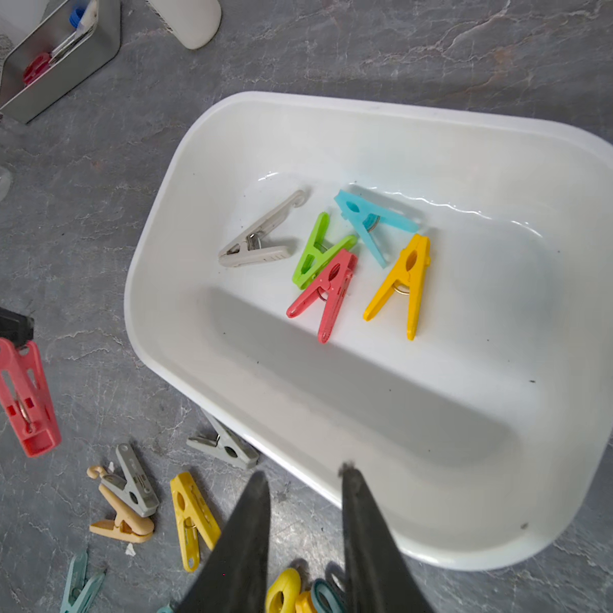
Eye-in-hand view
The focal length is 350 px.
Current distance from fingertips to the storage box @ 384,425?
Answer: Approx. 4.5 inches.
